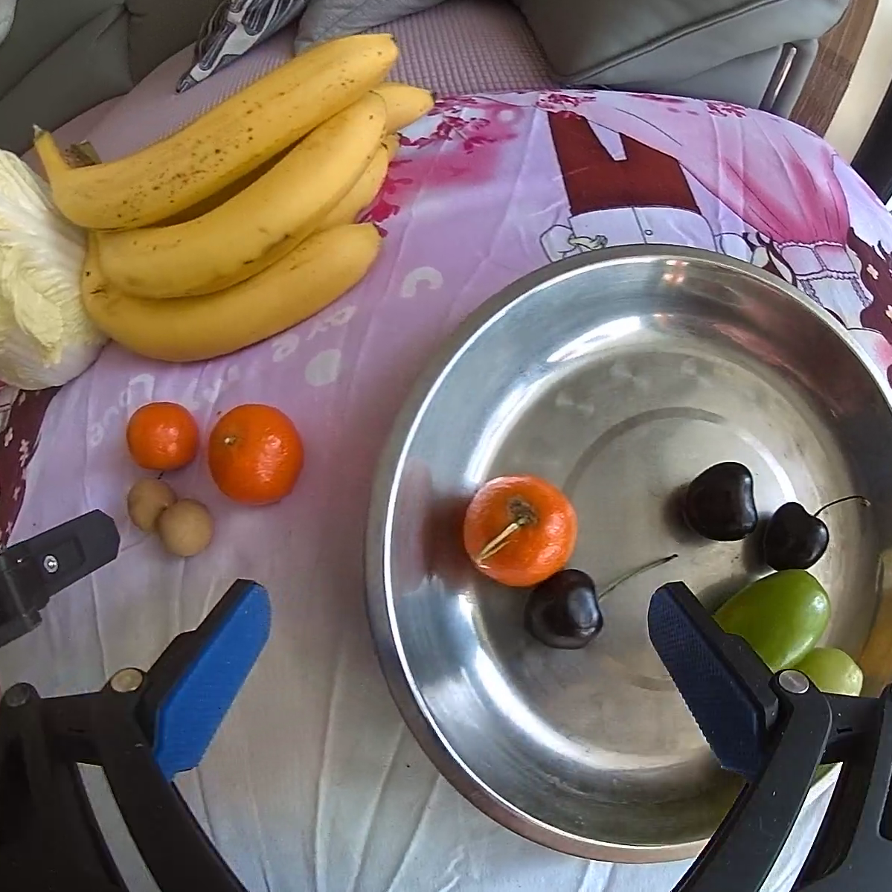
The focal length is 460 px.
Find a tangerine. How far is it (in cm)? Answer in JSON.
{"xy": [519, 524], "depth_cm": 15.1}
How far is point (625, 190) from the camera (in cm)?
23.9
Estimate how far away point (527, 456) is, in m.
0.19
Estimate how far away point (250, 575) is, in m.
0.19
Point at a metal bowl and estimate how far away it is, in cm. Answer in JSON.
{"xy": [626, 370], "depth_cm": 19.9}
